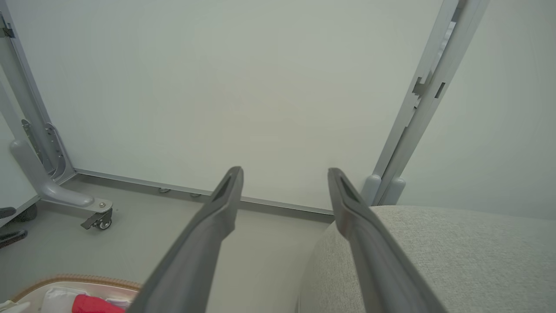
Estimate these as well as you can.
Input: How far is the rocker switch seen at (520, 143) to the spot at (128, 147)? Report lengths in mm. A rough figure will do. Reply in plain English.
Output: No rocker switch in view, so I can't say.
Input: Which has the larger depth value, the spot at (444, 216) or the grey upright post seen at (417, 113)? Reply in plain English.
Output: The farther one is the grey upright post seen at (417, 113).
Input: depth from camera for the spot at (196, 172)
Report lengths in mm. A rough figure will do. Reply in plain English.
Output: It's roughly 638 millimetres from the lens.
